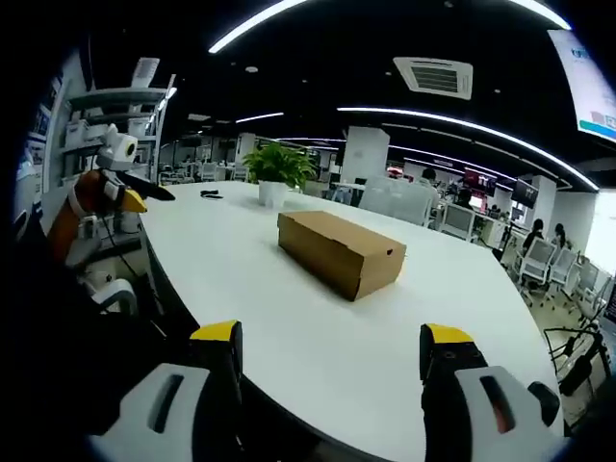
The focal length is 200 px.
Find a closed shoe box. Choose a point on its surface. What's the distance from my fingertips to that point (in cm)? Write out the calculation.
Where the fingertips would meet: pixel (340, 317), depth ≈ 12.8 cm
Closed shoe box: pixel (341, 251), depth ≈ 36.8 cm
Ahead = object depth − fingertip depth = 36.8 − 12.8 = 24.0 cm
Right of the fingertips ≈ 2.2 cm
Down from the fingertips ≈ -2.5 cm
Total distance = √(ahead² + right² + down²) = √(24.0² + 2.2² + (-2.5)²) = 24.2 cm
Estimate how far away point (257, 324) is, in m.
0.269
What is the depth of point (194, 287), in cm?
31.0
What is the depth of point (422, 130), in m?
4.597
